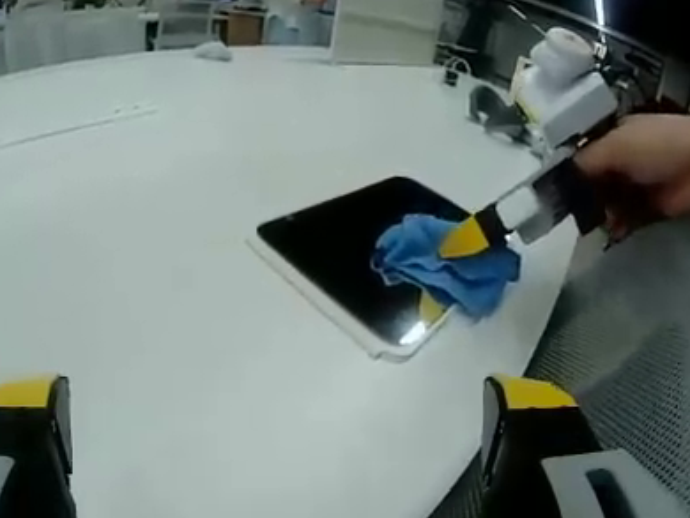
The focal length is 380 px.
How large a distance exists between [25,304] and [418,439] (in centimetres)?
27.4

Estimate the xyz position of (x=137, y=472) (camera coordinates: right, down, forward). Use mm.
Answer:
(-96, 109, 143)

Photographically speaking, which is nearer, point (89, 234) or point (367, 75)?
point (89, 234)

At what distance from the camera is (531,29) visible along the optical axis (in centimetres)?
508.6

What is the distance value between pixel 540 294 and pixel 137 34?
1.31 meters

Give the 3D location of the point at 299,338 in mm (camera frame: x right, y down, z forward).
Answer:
(-28, 52, 240)

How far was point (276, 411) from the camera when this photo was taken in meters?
0.20

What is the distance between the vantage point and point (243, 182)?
0.38 metres

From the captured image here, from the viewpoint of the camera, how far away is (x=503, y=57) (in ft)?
18.11

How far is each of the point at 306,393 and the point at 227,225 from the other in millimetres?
174

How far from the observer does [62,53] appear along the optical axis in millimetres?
776

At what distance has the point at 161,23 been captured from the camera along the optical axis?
7.639 ft

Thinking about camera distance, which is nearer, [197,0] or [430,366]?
[430,366]

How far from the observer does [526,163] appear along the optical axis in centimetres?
66.5

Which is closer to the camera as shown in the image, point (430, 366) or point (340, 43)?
point (430, 366)

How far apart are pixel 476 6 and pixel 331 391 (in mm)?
2333

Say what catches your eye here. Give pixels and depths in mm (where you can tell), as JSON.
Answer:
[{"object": "grey mesh chair seat", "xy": [682, 342]}, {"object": "large white round tabletop", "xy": [80, 253], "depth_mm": 246}, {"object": "cloth", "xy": [448, 267], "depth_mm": 304}]

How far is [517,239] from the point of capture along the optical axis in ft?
1.34
